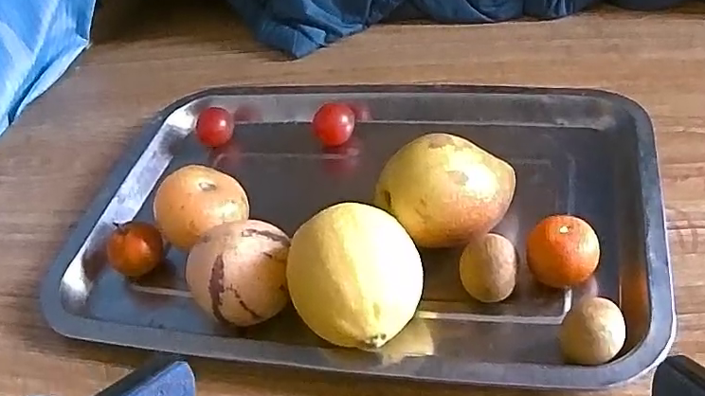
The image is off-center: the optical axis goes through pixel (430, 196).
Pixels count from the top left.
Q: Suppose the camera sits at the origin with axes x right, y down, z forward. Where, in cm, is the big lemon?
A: -2.7, 3.2, 27.4
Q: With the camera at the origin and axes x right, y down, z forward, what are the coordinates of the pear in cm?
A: 1.0, 0.0, 30.8
